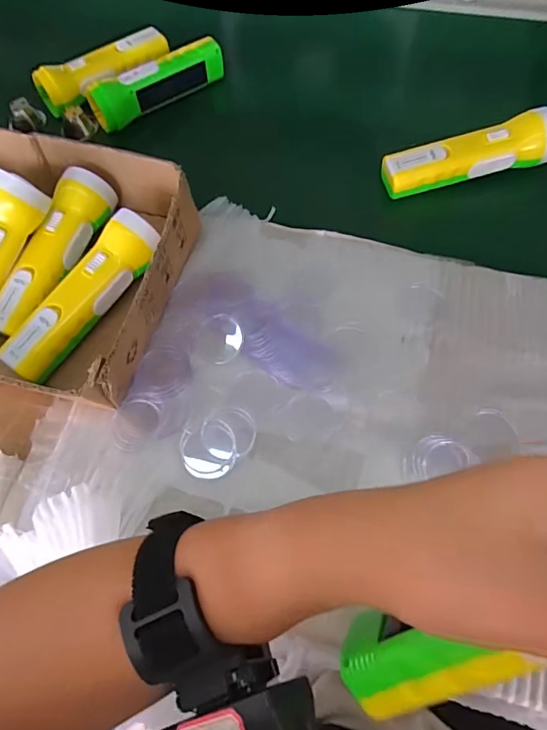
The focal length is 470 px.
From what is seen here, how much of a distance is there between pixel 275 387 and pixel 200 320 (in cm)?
9.3

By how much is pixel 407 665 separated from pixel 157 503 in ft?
0.734

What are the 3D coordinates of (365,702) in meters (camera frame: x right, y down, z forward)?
(0.038, 0.141, 0.194)

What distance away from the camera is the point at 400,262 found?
438 millimetres

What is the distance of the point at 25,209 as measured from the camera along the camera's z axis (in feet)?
1.312

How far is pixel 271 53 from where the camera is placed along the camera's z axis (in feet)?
2.937

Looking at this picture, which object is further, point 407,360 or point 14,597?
point 407,360

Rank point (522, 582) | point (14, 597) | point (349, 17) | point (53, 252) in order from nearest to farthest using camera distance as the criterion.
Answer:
point (522, 582), point (14, 597), point (53, 252), point (349, 17)

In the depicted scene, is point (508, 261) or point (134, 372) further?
point (508, 261)

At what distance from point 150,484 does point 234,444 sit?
72 mm

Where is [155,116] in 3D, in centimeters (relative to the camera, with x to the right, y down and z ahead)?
(-14.2, -29.9, 56.0)

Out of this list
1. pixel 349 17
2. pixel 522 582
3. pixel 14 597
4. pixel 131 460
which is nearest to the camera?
pixel 522 582

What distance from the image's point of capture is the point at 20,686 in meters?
0.206

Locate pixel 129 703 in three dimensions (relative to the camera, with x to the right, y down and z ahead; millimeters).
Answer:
(-70, 165, 227)

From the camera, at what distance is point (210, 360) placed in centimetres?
40.3

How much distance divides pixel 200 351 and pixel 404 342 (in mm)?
178

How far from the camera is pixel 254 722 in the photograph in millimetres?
180

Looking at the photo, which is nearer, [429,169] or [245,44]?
[429,169]

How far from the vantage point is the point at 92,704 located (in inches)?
8.63

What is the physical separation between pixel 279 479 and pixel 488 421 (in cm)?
17.5

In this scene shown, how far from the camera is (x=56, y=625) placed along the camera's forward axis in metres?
0.219

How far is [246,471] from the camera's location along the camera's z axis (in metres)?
0.371

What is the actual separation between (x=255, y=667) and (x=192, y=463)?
19.0 cm
